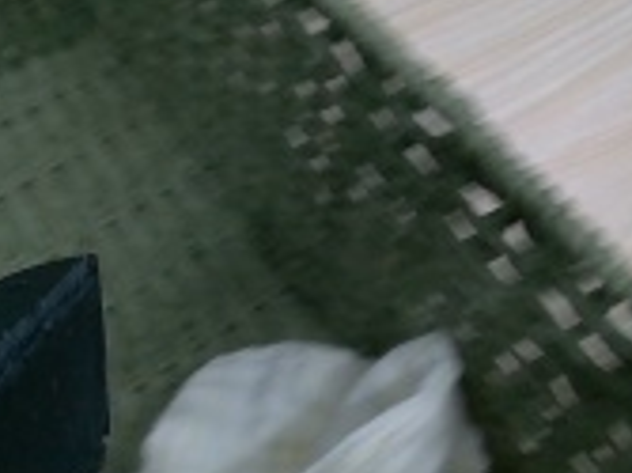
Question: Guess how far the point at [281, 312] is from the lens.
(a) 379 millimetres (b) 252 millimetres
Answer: b

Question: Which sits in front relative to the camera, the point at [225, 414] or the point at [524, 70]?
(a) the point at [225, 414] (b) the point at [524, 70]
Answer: a

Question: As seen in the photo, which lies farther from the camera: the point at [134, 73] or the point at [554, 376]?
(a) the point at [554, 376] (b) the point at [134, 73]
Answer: b

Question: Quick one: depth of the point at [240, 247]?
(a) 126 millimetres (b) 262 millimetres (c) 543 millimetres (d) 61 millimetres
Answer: b

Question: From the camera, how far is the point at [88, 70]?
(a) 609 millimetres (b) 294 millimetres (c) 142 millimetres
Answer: b

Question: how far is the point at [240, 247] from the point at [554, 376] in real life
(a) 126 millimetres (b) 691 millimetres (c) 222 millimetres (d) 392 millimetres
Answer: a

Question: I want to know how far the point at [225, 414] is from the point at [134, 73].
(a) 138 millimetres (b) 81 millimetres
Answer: a

